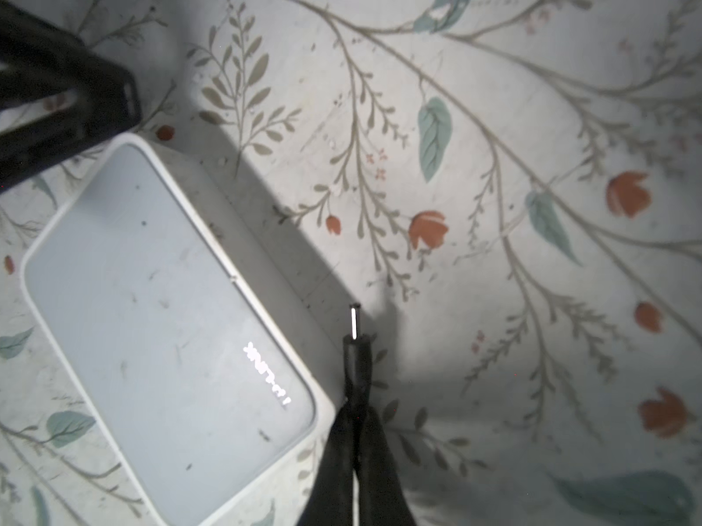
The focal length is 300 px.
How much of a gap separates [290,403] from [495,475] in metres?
0.065

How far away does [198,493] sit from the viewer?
9.2 centimetres

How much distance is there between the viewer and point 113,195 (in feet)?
0.307

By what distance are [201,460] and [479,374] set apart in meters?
0.087

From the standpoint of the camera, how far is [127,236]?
9.3cm

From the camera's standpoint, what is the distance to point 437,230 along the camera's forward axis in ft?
0.296

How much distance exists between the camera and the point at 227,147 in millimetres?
107

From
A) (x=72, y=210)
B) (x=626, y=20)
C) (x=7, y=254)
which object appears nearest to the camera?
(x=626, y=20)

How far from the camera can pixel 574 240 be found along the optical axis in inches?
3.20

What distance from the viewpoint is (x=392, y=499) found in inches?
2.48

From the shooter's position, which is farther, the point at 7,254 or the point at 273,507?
the point at 7,254

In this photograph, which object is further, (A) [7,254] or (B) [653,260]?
(A) [7,254]

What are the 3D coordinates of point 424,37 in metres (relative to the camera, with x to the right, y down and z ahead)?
(0.023, -0.065, 0.089)

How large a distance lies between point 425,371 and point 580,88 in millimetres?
88

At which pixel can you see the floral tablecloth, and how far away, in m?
(544,137), 0.082 m

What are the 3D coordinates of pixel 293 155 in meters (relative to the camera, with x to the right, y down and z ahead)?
(-0.020, -0.034, 0.101)

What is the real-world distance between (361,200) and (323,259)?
2.2 cm

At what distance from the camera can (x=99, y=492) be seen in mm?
129
